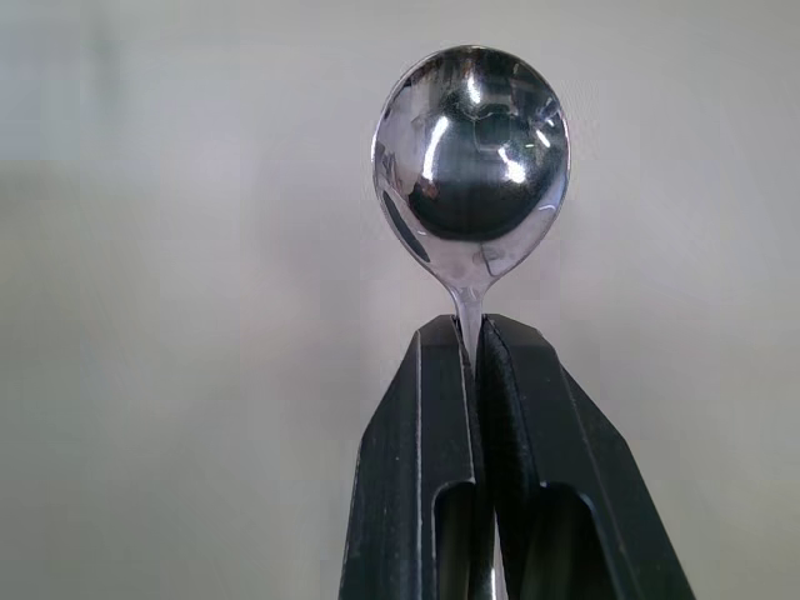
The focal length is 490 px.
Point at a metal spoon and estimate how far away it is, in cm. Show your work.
Pixel: (470, 143)
Edge pixels: (372, 147), (541, 238)
Size in pixels = √((541 - 372)² + (238 - 147)²) = 192 px
True size ≈ 4.0 cm
Depth = focal length · true size / size in pixels = 490 · 4.0 / 192 = 10.2 cm
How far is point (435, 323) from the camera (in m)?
0.088
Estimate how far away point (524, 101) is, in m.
0.104
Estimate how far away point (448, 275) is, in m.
0.100
